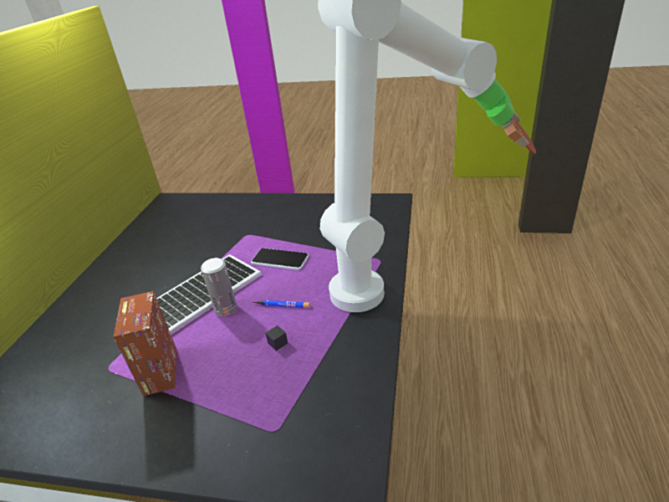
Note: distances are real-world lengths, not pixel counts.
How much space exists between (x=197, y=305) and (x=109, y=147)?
62.0cm

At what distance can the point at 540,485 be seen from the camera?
142.6 centimetres

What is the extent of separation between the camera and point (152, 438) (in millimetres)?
848

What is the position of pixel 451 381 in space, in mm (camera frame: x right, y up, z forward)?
(434, -484, 1770)

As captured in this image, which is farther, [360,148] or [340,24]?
[360,148]

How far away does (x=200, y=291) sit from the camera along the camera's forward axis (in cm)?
115.4

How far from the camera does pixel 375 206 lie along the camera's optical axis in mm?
1451

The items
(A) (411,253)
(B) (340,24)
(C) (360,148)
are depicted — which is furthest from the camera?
(A) (411,253)

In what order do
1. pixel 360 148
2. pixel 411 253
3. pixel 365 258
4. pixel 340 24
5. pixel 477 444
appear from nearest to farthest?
pixel 340 24 → pixel 360 148 → pixel 365 258 → pixel 477 444 → pixel 411 253

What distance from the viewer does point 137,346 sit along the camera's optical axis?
0.858 metres

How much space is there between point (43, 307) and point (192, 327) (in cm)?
41.0

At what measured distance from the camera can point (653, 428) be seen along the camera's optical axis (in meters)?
1.541

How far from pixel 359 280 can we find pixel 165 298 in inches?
18.71

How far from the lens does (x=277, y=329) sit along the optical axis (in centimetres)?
100.1

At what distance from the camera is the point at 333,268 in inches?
47.55

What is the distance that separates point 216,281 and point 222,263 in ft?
0.131

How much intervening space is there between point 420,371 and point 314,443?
3.547 feet

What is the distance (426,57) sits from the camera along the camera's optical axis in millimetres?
927

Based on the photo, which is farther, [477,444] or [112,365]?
[477,444]

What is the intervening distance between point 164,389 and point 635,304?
1.934 meters

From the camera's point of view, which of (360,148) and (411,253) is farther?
(411,253)

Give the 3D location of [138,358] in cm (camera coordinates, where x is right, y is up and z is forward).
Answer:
(-36.0, -19.7, 87.3)

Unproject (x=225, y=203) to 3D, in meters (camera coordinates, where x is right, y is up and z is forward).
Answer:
(-0.357, 0.154, 1.554)
